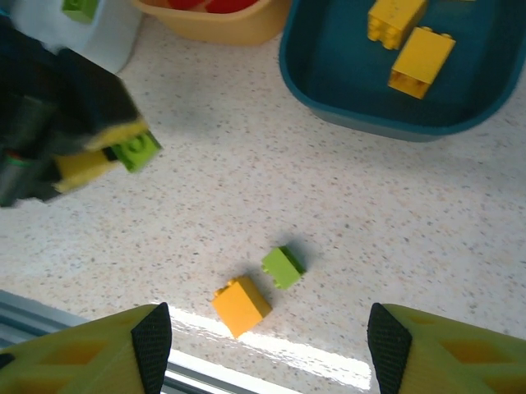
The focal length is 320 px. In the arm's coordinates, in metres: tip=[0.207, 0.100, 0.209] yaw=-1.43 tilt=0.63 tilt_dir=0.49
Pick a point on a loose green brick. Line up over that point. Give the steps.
Loose green brick: pixel (283, 266)
Going straight down, the gripper lands at: (323, 266)
Error right in the image ≈ -0.030 m
Error up in the image ≈ 0.002 m
Image right, in the arm's axes = (cos(yaw), sin(yaw)) = (cos(-1.43), sin(-1.43)) = (0.140, -0.990)
Image up, in the arm's axes = (-sin(yaw), cos(yaw)) = (0.990, 0.140)
Move = error right * image right + error up * image up = -0.030 * (0.140, -0.990) + 0.002 * (0.990, 0.140) = (-0.002, 0.030) m
Goal = tip + move = (0.207, 0.100) + (-0.002, 0.030) = (0.205, 0.130) m
Length of the move = sqrt((-0.002)^2 + 0.030^2) = 0.030 m
Already lined up (within 0.02 m)? 0.030 >= 0.02, so no
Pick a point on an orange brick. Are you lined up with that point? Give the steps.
Orange brick: pixel (240, 305)
Going straight down, the gripper lands at: (323, 266)
Error right in the image ≈ -0.068 m
Error up in the image ≈ -0.031 m
Image right, in the arm's axes = (cos(yaw), sin(yaw)) = (cos(-1.43), sin(-1.43)) = (0.140, -0.990)
Image up, in the arm's axes = (-sin(yaw), cos(yaw)) = (0.990, 0.140)
Move = error right * image right + error up * image up = -0.068 * (0.140, -0.990) + (-0.031) * (0.990, 0.140) = (-0.040, 0.063) m
Goal = tip + move = (0.207, 0.100) + (-0.040, 0.063) = (0.167, 0.163) m
Length of the move = sqrt((-0.040)^2 + 0.063^2) = 0.075 m
Lined up (within 0.02 m)? 0.075 >= 0.02, so no
